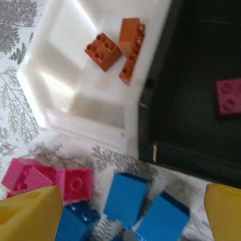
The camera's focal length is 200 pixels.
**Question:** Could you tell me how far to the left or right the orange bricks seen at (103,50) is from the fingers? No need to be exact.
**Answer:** left 3 centimeters

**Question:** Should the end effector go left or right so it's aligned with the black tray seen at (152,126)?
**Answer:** right

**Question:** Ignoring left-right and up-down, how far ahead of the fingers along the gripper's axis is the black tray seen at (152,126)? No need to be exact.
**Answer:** ~7 centimeters

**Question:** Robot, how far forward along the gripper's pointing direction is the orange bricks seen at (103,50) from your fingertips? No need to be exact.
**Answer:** ~17 centimeters

